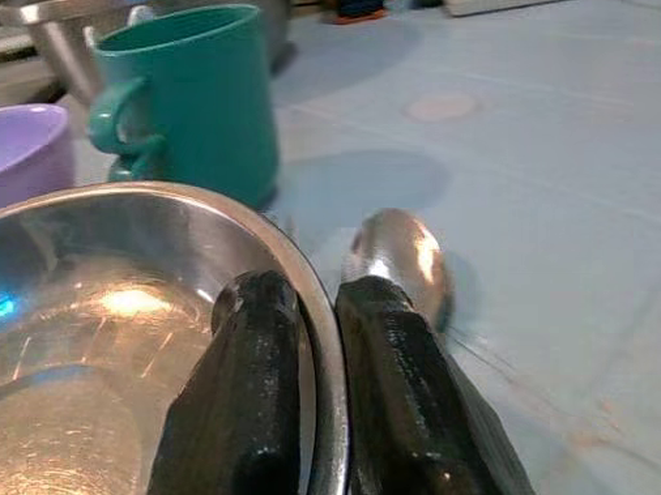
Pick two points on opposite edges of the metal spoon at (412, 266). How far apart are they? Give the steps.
Physical span ~ 4.1 cm
Opposite edges: (355, 236), (452, 287)
Span in pixels = sqrt((452 - 355)**2 + (287 - 236)**2) = 110 px
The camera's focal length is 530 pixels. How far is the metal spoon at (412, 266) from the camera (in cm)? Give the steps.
Distance = focal length * physical span / span in pixels = 530 * 4.1 / 110 = 19.8 cm
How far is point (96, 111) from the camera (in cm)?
20.6
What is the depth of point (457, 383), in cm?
6.7
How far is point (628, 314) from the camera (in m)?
0.17
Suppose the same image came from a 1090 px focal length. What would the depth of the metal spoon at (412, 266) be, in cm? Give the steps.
Distance = focal length * physical span / span in pixels = 1090 * 4.1 / 110 = 40.6 cm
